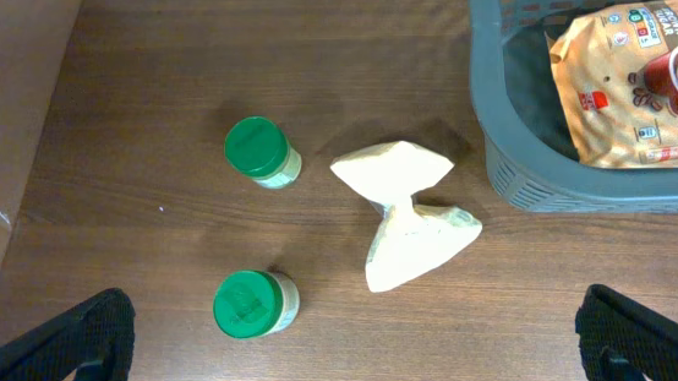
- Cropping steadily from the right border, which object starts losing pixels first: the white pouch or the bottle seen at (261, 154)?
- the white pouch
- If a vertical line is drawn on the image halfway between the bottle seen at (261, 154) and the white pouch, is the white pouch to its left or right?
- right
